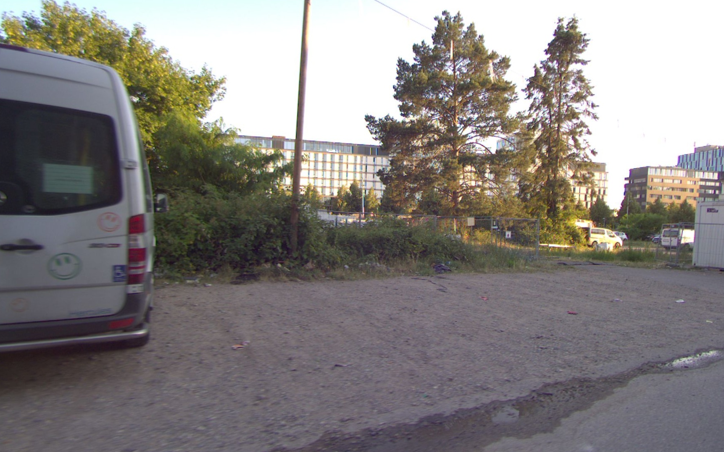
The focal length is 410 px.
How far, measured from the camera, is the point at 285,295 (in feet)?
24.5

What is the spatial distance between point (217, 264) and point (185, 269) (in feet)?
2.45

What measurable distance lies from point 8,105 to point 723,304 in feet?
39.5

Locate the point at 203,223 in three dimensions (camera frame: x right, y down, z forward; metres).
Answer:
(-3.47, -0.06, 9.27)

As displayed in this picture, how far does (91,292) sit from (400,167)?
28.2 meters

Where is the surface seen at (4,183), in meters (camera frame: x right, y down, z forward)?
(-2.59, -0.29, 3.13)

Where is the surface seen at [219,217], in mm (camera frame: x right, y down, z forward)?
(-3362, -198, 9985)

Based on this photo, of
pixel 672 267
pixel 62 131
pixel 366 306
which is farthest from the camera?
pixel 672 267

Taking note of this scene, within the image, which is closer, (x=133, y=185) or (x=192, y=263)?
(x=133, y=185)

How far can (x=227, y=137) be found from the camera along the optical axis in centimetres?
1834

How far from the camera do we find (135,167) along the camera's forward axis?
3.72 metres

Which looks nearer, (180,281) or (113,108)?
(113,108)

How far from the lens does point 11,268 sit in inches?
125

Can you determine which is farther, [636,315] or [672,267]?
[672,267]

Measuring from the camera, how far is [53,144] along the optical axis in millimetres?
3311

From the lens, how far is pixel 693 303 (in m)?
8.47

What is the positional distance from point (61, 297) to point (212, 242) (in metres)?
6.56

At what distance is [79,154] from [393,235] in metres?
9.69

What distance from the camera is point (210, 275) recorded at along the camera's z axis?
8.89m

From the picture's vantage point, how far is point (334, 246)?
11008mm

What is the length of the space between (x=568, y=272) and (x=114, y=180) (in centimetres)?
1286

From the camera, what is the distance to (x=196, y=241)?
30.8 ft

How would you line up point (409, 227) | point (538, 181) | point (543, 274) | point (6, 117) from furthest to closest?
point (538, 181) > point (409, 227) > point (543, 274) > point (6, 117)
